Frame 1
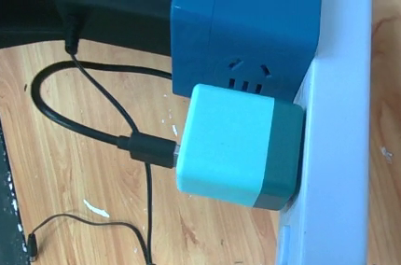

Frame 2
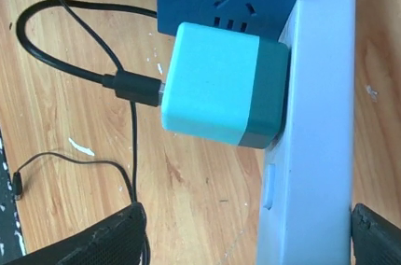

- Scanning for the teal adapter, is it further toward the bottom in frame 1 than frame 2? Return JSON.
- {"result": "yes"}
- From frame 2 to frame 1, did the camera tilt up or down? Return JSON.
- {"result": "up"}
